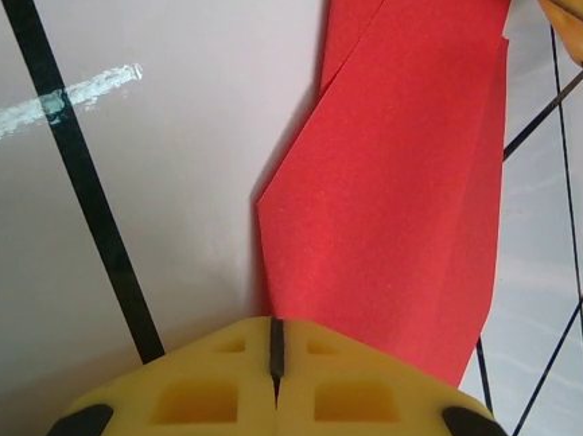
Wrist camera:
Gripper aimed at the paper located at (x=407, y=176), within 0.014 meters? no
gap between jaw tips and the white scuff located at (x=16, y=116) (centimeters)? 5.8 centimeters
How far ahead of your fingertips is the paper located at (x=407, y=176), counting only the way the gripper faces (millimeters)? 44 millimeters
